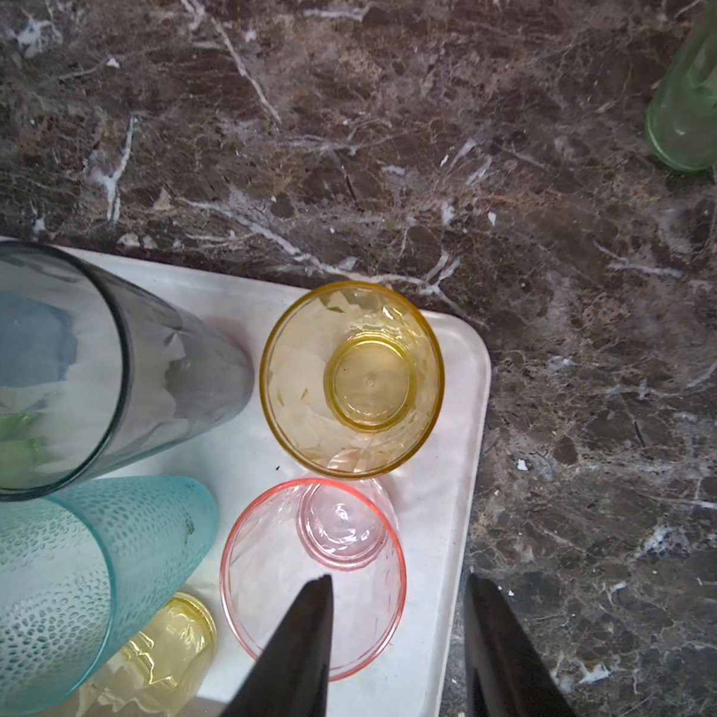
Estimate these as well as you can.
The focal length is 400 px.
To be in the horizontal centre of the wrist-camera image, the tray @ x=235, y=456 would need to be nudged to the right.
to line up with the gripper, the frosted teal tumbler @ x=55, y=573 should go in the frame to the right.
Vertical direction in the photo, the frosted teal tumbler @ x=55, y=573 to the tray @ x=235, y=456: up.
